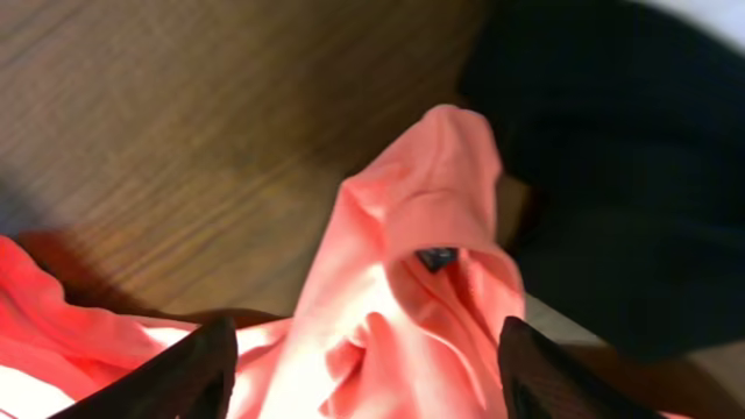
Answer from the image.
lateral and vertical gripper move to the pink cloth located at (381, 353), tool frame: 0.4 centimeters right, 3.6 centimeters down
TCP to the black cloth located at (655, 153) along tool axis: 4.7 centimeters
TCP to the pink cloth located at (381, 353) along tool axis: 3.3 centimeters
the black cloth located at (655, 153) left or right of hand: right
